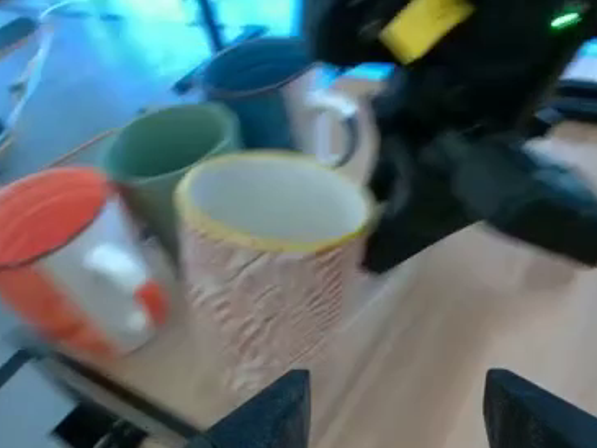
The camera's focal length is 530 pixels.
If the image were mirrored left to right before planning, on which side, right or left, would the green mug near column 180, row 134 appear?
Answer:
Right
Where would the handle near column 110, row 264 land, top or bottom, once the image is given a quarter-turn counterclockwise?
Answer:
Bottom
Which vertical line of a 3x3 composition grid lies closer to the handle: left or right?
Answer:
Left
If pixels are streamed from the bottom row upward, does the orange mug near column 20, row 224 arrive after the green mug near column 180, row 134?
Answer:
No
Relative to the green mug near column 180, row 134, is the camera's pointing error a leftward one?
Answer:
No
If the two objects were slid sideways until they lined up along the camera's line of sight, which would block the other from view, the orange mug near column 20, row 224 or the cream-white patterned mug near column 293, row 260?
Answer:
The cream-white patterned mug
